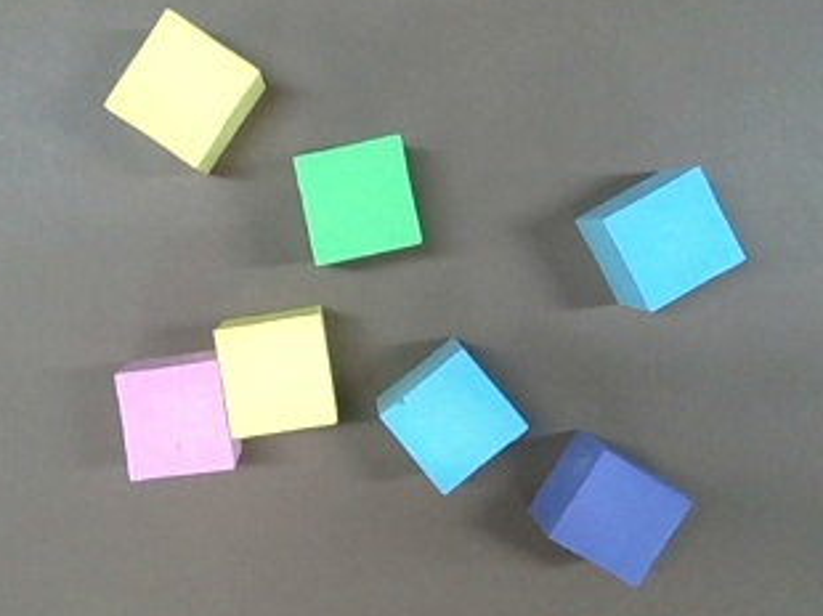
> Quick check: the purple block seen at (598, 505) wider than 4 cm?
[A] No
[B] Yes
B
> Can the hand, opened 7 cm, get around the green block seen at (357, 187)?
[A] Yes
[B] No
A
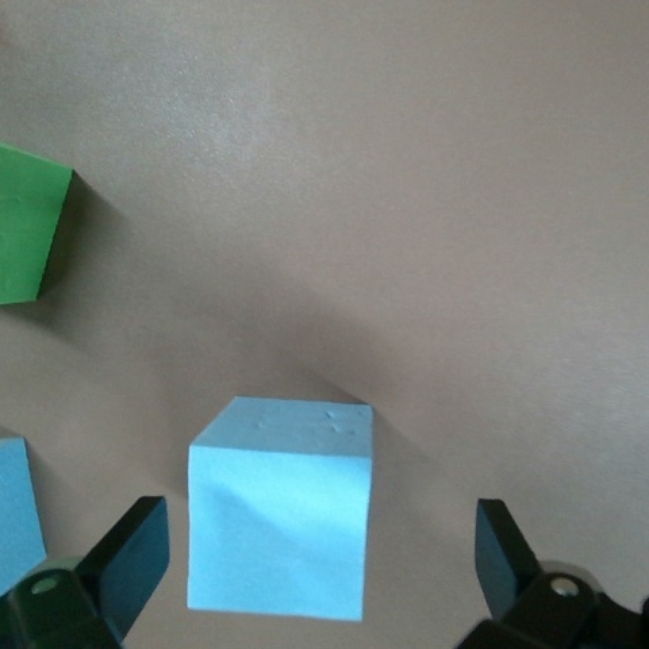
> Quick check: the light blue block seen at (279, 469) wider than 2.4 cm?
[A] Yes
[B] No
A
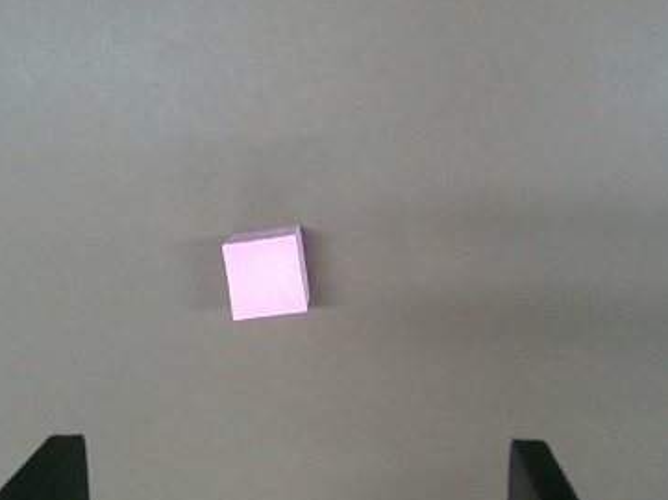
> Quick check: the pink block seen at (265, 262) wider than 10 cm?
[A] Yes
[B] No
B
